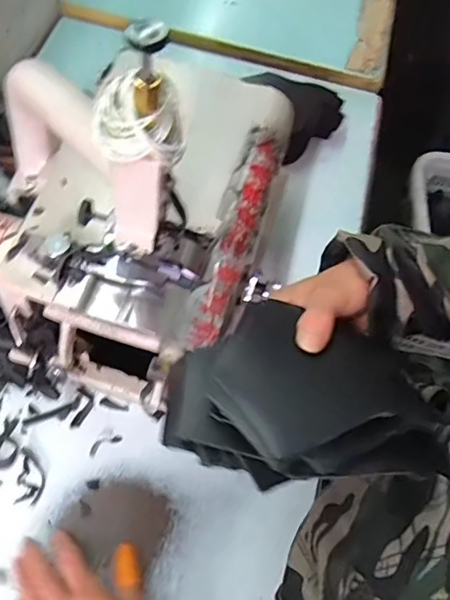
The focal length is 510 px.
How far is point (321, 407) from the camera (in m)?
0.31
